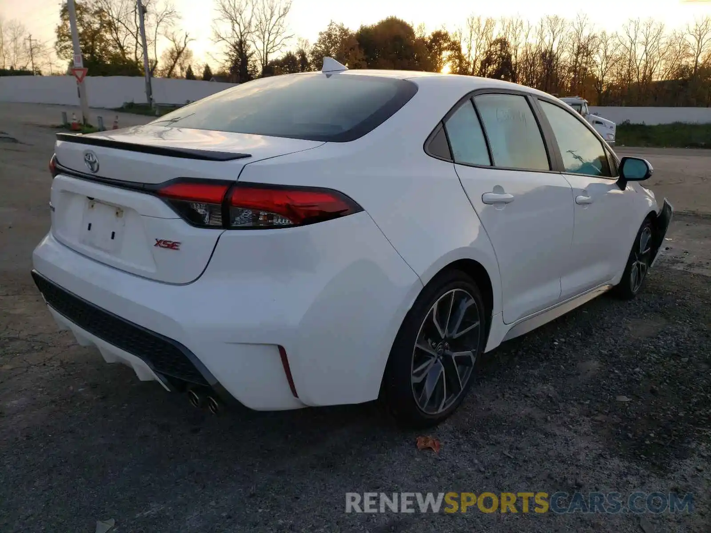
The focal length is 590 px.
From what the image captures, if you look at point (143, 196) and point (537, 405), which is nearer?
point (143, 196)

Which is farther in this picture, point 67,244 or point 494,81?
point 494,81

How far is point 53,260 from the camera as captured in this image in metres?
2.63

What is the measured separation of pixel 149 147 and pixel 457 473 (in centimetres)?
185

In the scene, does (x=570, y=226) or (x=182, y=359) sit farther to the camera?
(x=570, y=226)

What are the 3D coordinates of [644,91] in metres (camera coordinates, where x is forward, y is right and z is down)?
(45.69, 22.52, -13.65)

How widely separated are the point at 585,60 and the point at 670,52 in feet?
20.3

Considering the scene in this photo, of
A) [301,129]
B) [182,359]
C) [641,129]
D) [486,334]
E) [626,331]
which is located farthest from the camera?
[641,129]

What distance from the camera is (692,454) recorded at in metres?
2.72

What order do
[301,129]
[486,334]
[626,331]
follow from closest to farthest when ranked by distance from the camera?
[301,129] < [486,334] < [626,331]

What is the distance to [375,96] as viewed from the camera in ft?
9.15

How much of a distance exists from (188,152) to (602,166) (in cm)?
306

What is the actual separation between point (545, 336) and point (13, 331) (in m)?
3.56

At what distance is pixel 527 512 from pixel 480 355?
92cm

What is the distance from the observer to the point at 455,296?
9.04 feet

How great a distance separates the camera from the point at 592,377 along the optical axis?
3480mm

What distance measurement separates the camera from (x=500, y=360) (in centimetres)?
368

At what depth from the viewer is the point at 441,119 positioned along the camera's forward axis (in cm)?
276

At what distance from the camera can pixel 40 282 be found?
2746mm

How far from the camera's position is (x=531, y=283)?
3275 millimetres

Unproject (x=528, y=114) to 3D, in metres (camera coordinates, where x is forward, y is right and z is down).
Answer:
(3.45, 1.02, -0.89)

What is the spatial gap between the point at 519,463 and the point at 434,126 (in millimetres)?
1571

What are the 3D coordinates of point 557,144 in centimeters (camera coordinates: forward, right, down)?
(361, 124, -75)
